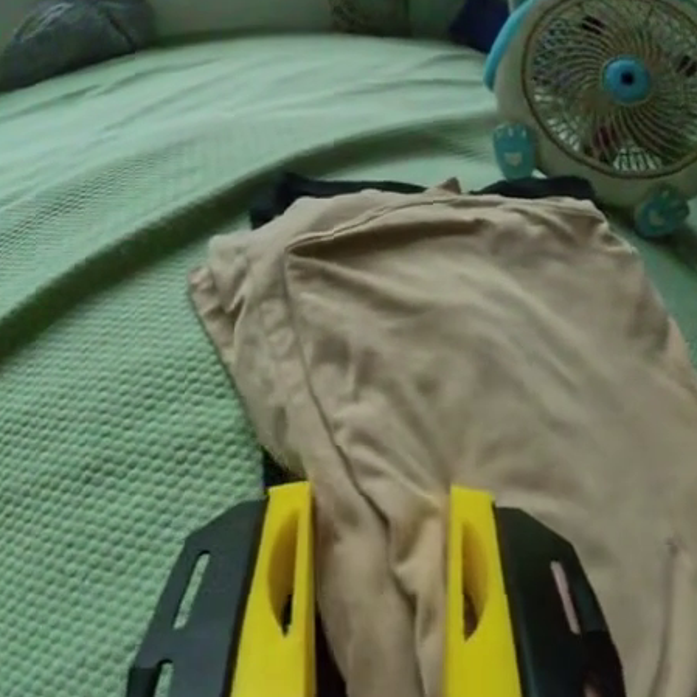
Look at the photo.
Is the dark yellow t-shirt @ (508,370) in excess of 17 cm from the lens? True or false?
True.
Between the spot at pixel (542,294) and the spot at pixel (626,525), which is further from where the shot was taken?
The spot at pixel (542,294).
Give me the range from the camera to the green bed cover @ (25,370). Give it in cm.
Approximately 29.5 cm.
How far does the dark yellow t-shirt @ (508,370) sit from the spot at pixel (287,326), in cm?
Approximately 14.6 cm.
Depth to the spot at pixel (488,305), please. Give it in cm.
Approximately 31.6 cm.
